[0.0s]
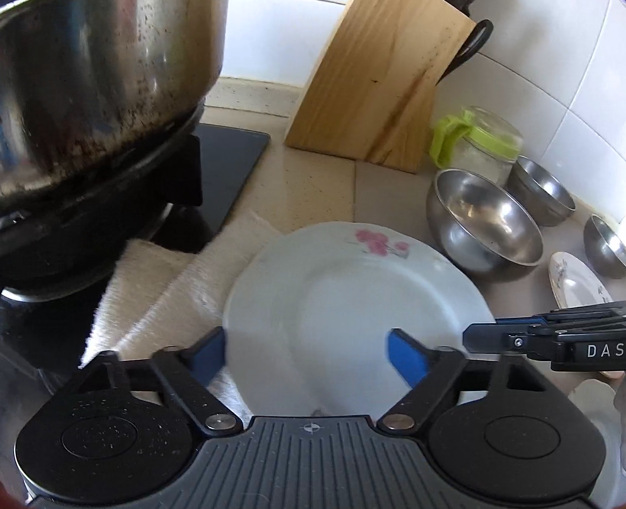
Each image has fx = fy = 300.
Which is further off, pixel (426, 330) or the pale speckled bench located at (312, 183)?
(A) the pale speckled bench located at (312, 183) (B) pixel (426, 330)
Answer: (A)
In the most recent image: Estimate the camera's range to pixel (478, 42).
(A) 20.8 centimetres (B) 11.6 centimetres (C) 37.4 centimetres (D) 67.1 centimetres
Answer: (A)
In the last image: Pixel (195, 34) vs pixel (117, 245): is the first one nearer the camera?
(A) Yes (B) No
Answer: (A)
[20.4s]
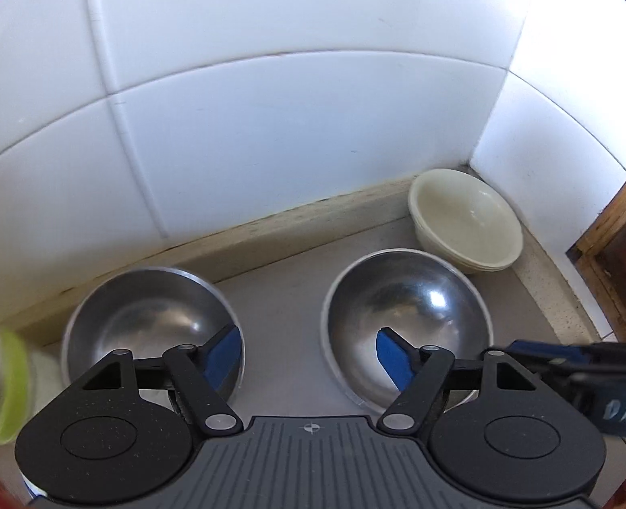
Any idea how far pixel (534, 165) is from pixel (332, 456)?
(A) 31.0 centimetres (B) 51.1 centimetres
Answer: (A)
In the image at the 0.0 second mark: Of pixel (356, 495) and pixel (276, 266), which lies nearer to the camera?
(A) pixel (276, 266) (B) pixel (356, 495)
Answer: (B)
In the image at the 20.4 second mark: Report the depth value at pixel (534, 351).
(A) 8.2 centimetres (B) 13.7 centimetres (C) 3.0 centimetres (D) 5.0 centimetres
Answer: (B)
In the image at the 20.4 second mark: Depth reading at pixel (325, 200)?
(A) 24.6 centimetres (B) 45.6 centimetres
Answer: (A)
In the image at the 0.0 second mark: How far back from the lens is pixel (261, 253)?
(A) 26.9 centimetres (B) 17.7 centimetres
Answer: (B)
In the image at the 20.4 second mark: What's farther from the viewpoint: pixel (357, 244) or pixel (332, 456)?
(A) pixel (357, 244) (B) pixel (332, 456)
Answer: (A)
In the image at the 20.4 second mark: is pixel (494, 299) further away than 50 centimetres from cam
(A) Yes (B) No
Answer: (B)
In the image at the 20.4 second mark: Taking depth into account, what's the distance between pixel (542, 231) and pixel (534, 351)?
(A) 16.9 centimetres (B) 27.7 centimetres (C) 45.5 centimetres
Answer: (A)
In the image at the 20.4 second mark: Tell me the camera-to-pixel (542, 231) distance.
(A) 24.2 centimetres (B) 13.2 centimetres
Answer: (A)
